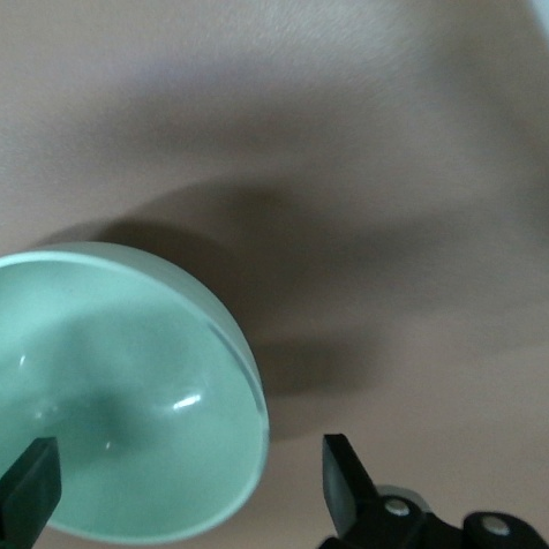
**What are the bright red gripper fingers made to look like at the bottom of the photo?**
The gripper fingers are black, not red.

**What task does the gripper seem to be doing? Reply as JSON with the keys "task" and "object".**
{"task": "reaching to grasp or having just released", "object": "bowl"}

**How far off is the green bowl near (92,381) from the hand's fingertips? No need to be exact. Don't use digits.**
Eight centimetres.

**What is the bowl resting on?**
A plain beige surface

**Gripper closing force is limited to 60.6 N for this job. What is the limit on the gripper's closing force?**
60.6 N

